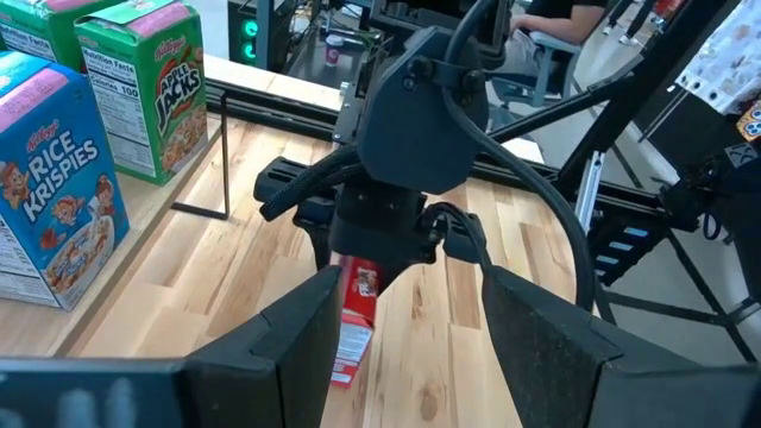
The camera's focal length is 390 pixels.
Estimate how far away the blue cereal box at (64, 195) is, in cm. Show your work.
Physical size ~ 13.5 cm
Opposite edges: (64, 68), (64, 307)
Apparent size = 307 - 68 = 239 px
Distance from the camera = focal length * physical size / apparent size = 390 * 13.5 / 239 = 22.0 cm
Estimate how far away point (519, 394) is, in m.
0.084
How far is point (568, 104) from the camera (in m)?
0.584
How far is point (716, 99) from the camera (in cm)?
263.3
